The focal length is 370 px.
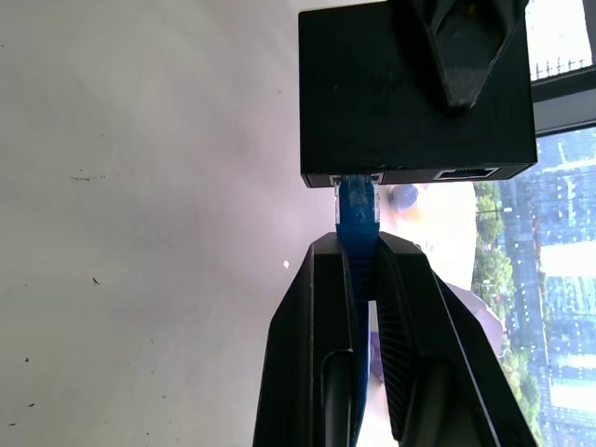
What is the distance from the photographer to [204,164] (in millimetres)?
200

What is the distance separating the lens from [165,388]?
0.16m

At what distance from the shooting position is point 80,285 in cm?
14.2

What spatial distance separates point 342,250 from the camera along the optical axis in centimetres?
8.4

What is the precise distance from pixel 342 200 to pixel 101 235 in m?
0.11

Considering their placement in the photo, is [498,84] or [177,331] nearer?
[498,84]

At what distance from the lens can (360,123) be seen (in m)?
0.09

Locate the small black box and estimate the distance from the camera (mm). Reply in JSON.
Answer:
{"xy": [410, 103], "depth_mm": 87}

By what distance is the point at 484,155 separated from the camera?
8.2cm

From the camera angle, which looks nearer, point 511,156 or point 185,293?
point 511,156

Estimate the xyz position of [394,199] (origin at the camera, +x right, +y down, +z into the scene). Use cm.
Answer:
(11.7, -2.7, 42.7)

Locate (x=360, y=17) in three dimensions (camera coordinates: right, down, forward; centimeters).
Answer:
(1.8, -5.3, 9.4)

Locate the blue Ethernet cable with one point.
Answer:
(357, 209)

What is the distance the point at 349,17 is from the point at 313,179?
4.4cm

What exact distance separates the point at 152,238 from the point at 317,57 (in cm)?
11.5

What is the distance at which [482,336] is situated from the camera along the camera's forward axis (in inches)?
2.51

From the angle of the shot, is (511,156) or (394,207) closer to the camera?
(511,156)

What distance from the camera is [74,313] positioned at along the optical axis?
13.9cm
